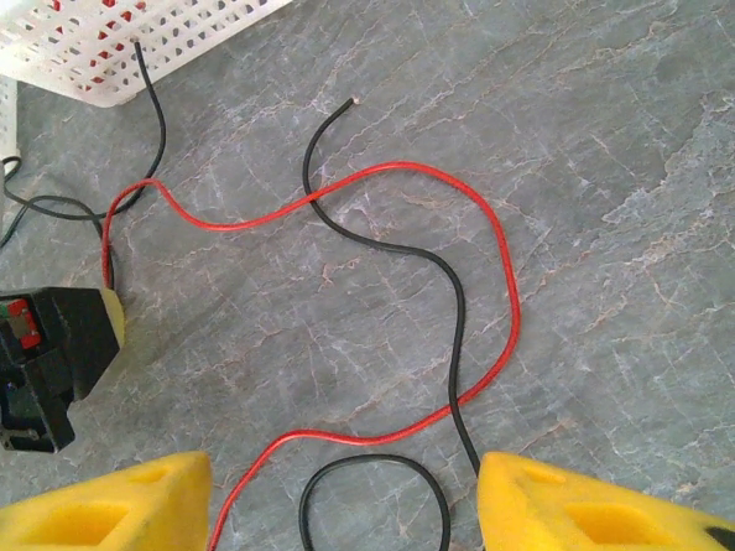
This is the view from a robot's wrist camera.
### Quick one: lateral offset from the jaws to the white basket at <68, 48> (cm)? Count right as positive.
-15.4

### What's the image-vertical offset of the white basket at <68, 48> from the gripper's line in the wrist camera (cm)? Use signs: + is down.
-7.8

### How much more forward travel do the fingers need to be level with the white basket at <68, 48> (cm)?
23.2

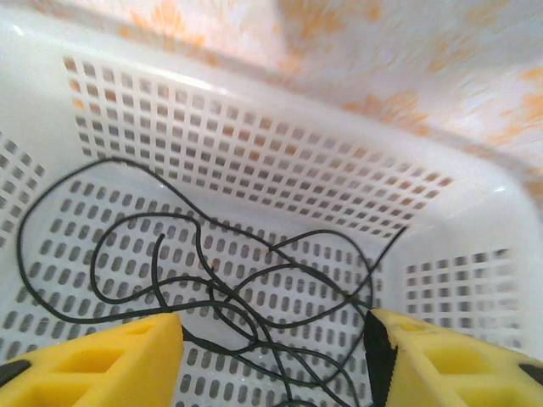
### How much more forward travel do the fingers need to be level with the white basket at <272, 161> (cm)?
15.1

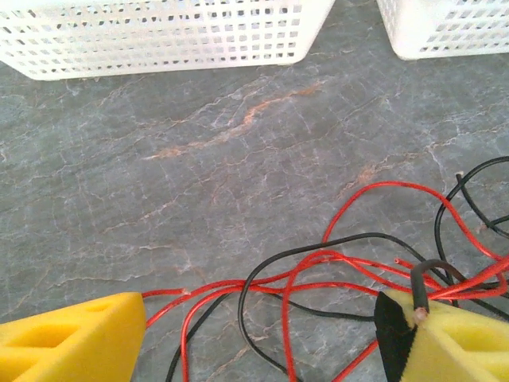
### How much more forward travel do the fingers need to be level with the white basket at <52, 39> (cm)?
19.7

